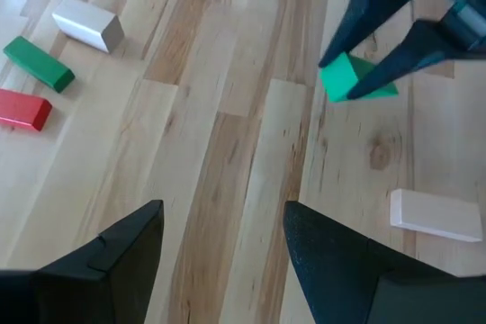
[request] you need to point at the red block at column 13, row 108 - up or down in your camera picture?
[reply] Up.
[request] What lateral offset separates the green block at column 29, row 57 from the gripper's fingertips? No need to be exact. Write numbers in words.
[reply] Seven inches left.
[request] Looking at the gripper, is the natural wood block at column 436, row 215 off to its left or its right?
[reply] Right.
